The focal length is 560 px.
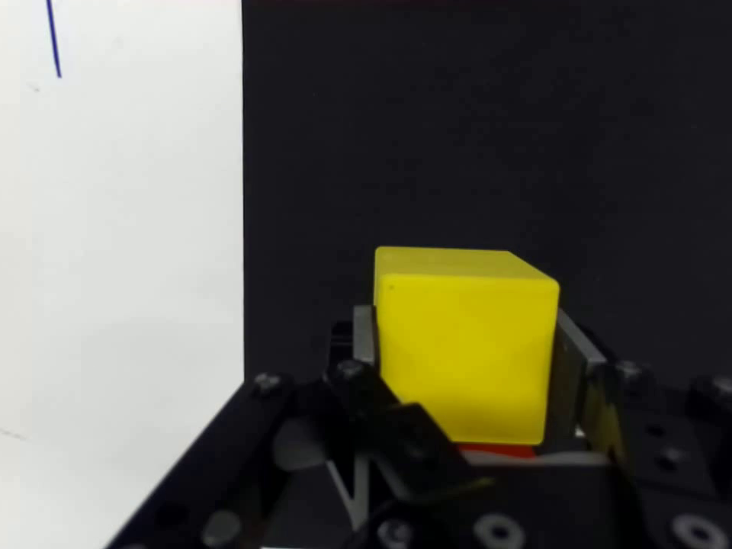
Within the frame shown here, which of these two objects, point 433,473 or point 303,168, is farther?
point 303,168

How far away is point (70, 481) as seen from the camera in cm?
39.0

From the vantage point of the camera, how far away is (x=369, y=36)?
305 millimetres

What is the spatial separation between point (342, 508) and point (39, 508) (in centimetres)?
21.7

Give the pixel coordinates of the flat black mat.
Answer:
(529,130)

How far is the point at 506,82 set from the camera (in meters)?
0.313

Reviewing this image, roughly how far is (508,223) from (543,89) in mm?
77

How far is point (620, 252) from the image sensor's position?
0.342 metres

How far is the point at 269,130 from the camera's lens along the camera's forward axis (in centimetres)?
31.9

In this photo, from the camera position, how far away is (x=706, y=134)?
1.058ft

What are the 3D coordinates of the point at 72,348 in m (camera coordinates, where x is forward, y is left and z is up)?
(0.360, 0.191, -0.048)

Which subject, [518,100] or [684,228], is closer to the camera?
[518,100]

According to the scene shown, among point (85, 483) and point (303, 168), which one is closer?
point (303, 168)

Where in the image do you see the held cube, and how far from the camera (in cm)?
(469,357), 16.1 cm

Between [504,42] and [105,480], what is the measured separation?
38.4 cm

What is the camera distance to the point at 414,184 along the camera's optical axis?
1.079ft

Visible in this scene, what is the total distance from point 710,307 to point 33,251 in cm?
42.3

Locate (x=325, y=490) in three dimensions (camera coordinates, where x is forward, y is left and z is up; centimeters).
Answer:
(38.8, 2.8, -15.1)

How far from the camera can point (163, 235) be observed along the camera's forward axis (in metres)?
0.339
